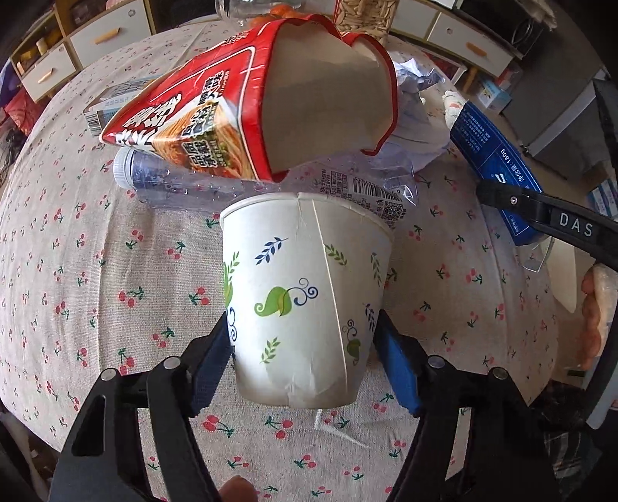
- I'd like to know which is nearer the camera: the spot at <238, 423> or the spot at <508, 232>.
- the spot at <238, 423>
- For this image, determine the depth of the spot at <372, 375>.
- about 121 mm
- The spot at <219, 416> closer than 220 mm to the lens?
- yes
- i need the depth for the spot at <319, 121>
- about 63 mm
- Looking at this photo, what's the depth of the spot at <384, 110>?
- about 89 mm
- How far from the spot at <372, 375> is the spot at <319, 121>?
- about 129 mm
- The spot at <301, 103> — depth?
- about 54 mm
